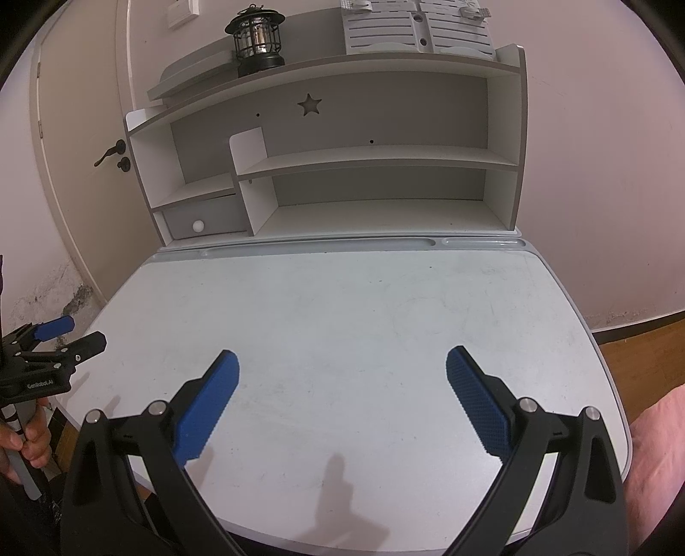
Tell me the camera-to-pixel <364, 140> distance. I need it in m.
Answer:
0.459m
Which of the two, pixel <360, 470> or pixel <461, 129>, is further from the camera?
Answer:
pixel <461, 129>
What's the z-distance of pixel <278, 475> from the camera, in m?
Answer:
0.153m
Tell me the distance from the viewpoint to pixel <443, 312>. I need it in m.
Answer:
0.269m
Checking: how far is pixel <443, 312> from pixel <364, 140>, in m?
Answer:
0.366m
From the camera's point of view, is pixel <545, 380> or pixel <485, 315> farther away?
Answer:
pixel <485, 315>
